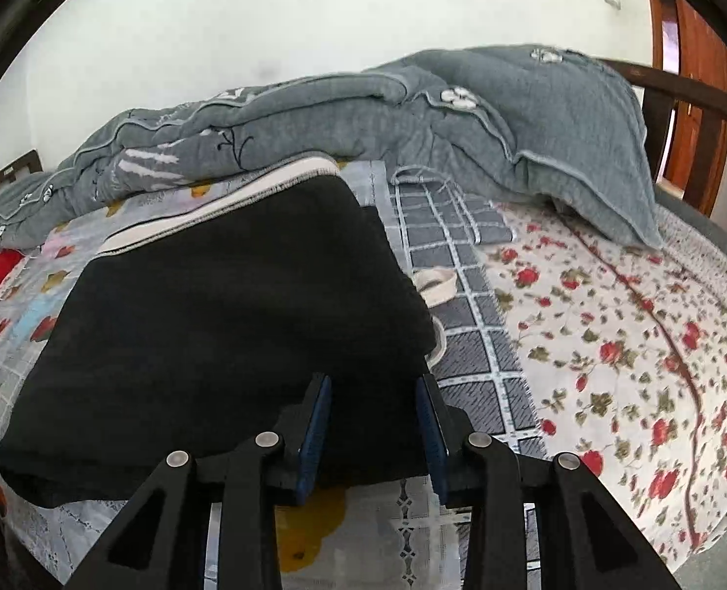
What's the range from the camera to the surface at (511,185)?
14.7 inches.
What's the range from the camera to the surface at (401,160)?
16.7 inches.
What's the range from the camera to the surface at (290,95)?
15.2 inches.
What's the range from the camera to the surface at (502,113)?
14.6 inches.
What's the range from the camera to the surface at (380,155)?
17.2 inches.
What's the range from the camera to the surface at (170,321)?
6.3 inches.
